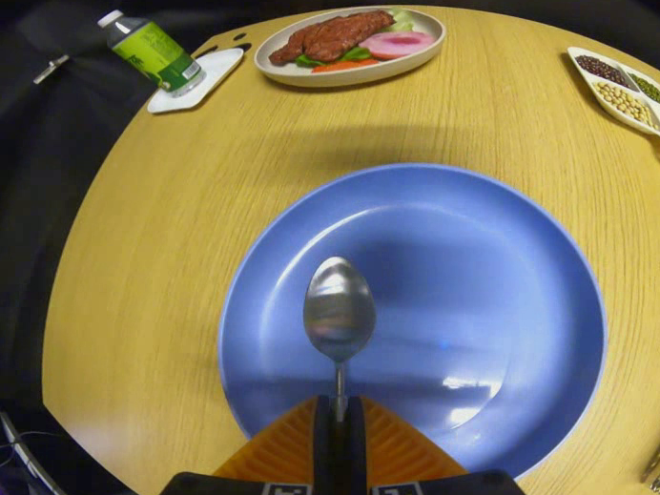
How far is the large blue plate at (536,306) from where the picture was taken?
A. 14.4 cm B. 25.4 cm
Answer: A
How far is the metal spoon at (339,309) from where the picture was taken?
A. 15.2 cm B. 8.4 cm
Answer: A
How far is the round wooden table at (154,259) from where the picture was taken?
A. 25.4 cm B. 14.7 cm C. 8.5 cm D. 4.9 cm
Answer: A
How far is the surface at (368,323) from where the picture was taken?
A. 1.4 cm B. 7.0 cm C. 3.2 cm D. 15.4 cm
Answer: D
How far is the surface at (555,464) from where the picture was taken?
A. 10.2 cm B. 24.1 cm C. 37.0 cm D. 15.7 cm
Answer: A
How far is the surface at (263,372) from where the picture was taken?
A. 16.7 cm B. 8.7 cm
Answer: A
